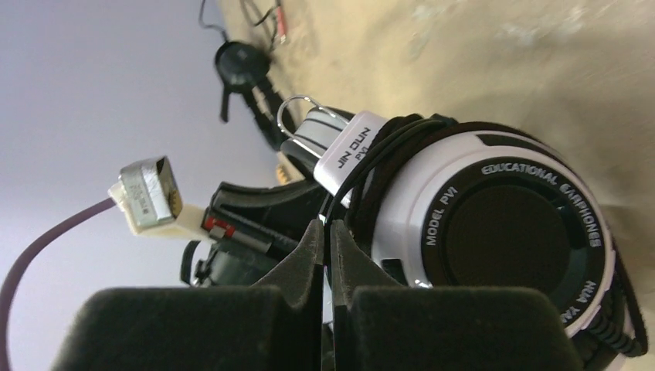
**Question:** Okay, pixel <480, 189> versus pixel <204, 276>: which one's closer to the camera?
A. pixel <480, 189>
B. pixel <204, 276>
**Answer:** A. pixel <480, 189>

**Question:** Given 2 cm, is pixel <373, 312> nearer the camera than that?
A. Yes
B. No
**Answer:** B. No

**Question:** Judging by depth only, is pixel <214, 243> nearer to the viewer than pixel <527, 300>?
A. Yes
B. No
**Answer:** B. No

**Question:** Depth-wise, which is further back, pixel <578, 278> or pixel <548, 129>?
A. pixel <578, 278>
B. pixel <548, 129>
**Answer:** B. pixel <548, 129>

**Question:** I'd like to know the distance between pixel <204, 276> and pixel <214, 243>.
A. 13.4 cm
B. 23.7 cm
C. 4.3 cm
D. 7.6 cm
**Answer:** C. 4.3 cm

